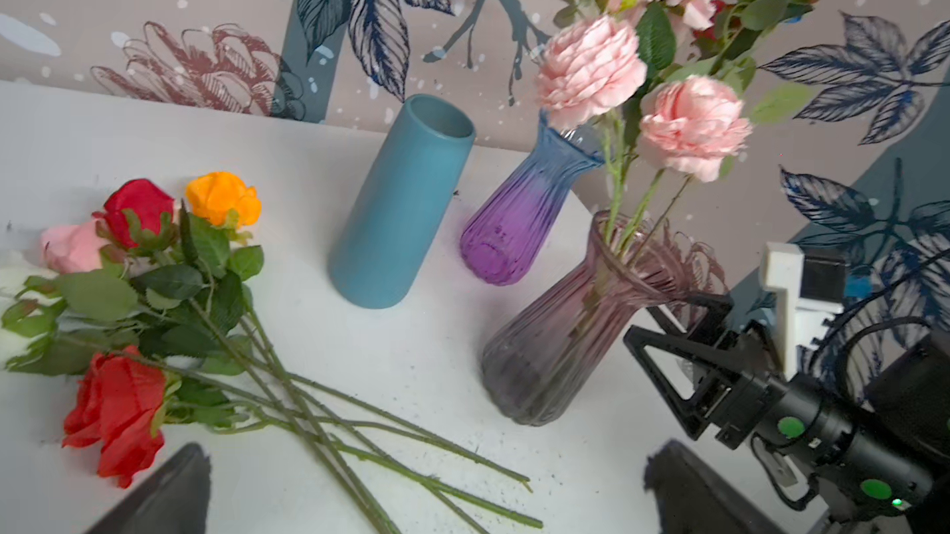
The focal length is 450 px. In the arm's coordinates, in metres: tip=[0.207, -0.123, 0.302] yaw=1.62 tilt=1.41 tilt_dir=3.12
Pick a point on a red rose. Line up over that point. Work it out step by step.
Red rose: at (123, 387)
Spot straight below the gripper: below the picture
Gap right in the picture ~ -0.113 m
Gap up in the picture ~ 0.131 m
Picture right, in the arm's axes = (cos(yaw), sin(yaw)) = (cos(1.62), sin(1.62)) = (-0.049, 0.999)
Picture up, in the arm's axes = (-sin(yaw), cos(yaw)) = (-0.999, -0.049)
Move = gap right * picture right + gap up * picture up = -0.113 * (-0.049, 0.999) + 0.131 * (-0.999, -0.049) = (-0.125, -0.119) m
Goal = tip + move = (0.207, -0.123) + (-0.125, -0.119) = (0.082, -0.242) m
Length of the move = sqrt((-0.125)**2 + (-0.119)**2) = 0.173 m
Lined up already (within 0.02 m)? 0.173 >= 0.02, so no
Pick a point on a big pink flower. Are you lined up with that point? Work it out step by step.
Big pink flower: at (695, 127)
Spot straight below the gripper: below the picture
Gap right in the picture ~ 0.188 m
Gap up in the picture ~ 0.230 m
Picture right, in the arm's axes = (cos(yaw), sin(yaw)) = (cos(1.62), sin(1.62)) = (-0.049, 0.999)
Picture up, in the arm's axes = (-sin(yaw), cos(yaw)) = (-0.999, -0.049)
Move = gap right * picture right + gap up * picture up = 0.188 * (-0.049, 0.999) + 0.230 * (-0.999, -0.049) = (-0.239, 0.177) m
Goal = tip + move = (0.207, -0.123) + (-0.239, 0.177) = (-0.032, 0.054) m
Length of the move = sqrt((-0.239)**2 + 0.177**2) = 0.297 m
Lined up (within 0.02 m)? 0.297 >= 0.02, so no
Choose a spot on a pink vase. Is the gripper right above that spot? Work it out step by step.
Pink vase: at (540, 356)
Spot straight below the gripper: below the picture
Gap right in the picture ~ 0.220 m
Gap up in the picture ~ 0.229 m
Picture right, in the arm's axes = (cos(yaw), sin(yaw)) = (cos(1.62), sin(1.62)) = (-0.049, 0.999)
Picture up, in the arm's axes = (-sin(yaw), cos(yaw)) = (-0.999, -0.049)
Move = gap right * picture right + gap up * picture up = 0.220 * (-0.049, 0.999) + 0.229 * (-0.999, -0.049) = (-0.240, 0.209) m
Goal = tip + move = (0.207, -0.123) + (-0.240, 0.209) = (-0.033, 0.086) m
Length of the move = sqrt((-0.240)**2 + 0.209**2) = 0.318 m
Lined up (within 0.02 m)? 0.318 >= 0.02, so no
